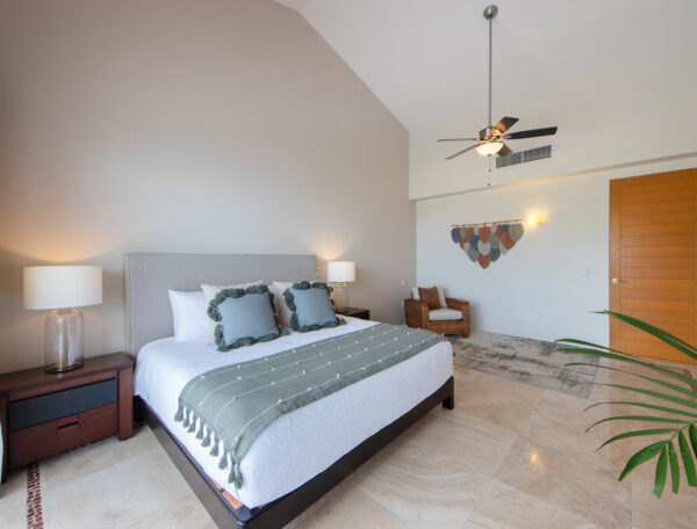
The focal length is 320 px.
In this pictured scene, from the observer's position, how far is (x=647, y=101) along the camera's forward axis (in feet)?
12.3

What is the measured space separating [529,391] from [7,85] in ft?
16.2

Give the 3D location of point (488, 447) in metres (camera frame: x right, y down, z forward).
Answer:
(0.99, 1.29, 2.29)

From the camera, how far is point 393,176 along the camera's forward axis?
5613 millimetres

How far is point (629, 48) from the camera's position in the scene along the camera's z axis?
3.62 metres

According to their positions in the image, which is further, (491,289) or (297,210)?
(491,289)

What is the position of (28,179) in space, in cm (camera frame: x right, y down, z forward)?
(-234, -63, 238)

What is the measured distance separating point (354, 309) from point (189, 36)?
3.57m

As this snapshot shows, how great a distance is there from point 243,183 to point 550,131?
3.22m

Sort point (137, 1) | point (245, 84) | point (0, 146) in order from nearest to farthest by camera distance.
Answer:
point (0, 146)
point (137, 1)
point (245, 84)

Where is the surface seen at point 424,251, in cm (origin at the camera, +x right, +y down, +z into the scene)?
(144, -25, 612)

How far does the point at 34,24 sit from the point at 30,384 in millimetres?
2555

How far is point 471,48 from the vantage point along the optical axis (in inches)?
159

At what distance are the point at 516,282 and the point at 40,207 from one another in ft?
18.5

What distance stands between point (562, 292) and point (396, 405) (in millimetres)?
3789

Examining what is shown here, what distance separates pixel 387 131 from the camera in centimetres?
548

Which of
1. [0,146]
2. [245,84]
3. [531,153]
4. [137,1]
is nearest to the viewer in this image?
[0,146]

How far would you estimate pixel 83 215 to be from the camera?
2588 millimetres

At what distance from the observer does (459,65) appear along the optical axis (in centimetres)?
432

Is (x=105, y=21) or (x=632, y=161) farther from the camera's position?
(x=632, y=161)

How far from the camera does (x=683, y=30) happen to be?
337 cm

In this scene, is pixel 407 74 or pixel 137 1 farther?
pixel 407 74

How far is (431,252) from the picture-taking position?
6023 millimetres
